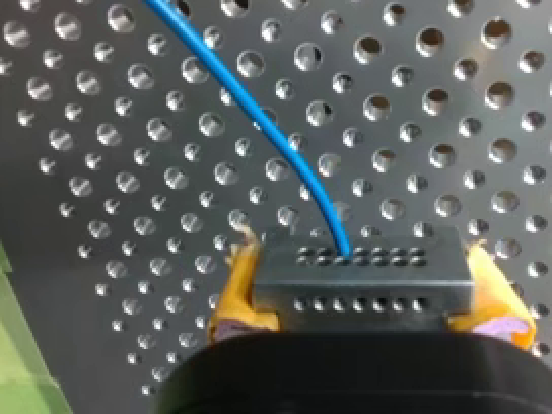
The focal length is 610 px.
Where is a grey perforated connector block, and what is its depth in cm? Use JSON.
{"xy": [392, 289], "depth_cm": 11.0}
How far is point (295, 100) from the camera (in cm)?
20.9
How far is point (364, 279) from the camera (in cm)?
11.1
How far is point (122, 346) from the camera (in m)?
0.281
